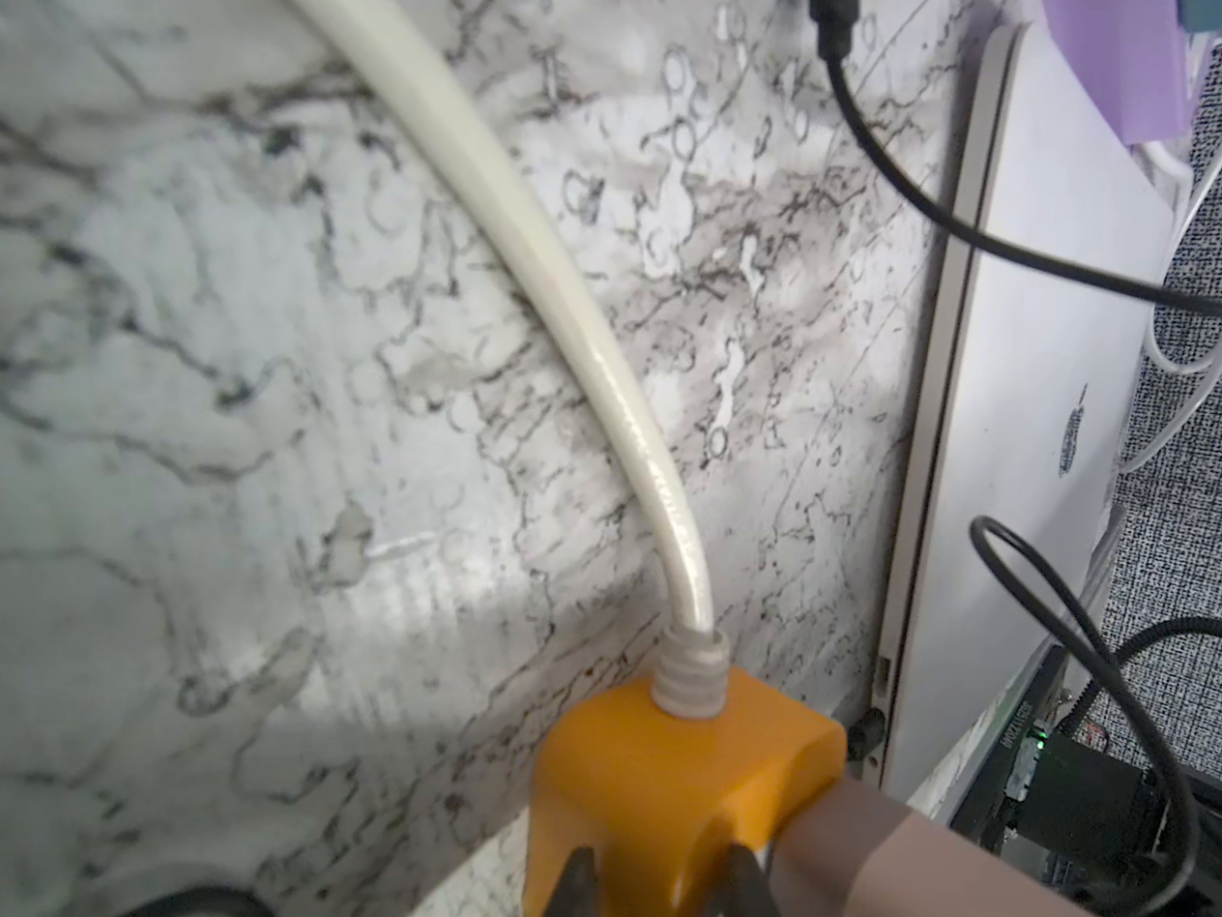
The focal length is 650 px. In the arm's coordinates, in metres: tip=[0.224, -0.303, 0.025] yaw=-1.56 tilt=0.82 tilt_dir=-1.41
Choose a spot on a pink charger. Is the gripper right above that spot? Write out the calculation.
Pink charger: at (930, 912)
Spot straight below the gripper: (573, 818)
Error right in the image ≈ 0.021 m
Error up in the image ≈ 0.003 m
Image right, in the arm's axes = (cos(yaw), sin(yaw)) = (cos(-1.56), sin(-1.56)) = (0.011, -1.000)
Image up, in the arm's axes = (-sin(yaw), cos(yaw)) = (1.000, 0.011)
Move = error right · image right + error up · image up = 0.021 · (0.011, -1.000) + 0.003 · (1.000, 0.011) = (0.003, -0.021) m
New position = tip + move = (0.224, -0.303) + (0.003, -0.021) = (0.227, -0.324) m
Distance to move = √(0.003² + (-0.021)²) = 0.021 m
Lined up (within 0.02 m)? 0.021 ≥ 0.02, so no
